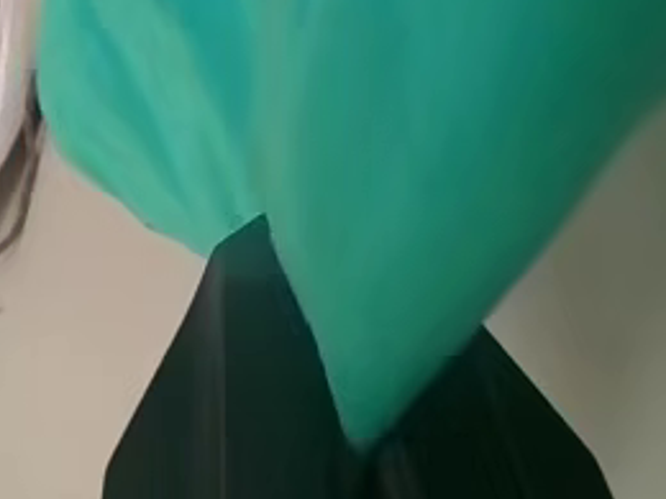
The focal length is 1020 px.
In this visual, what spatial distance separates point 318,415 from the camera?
0.215 ft

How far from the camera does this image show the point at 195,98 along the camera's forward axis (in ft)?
0.381

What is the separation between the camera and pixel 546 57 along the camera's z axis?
0.084 metres

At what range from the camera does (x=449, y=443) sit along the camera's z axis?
0.218ft

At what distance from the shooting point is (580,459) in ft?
0.226

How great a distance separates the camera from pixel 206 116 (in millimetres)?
114

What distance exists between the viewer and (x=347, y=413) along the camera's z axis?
7.0cm
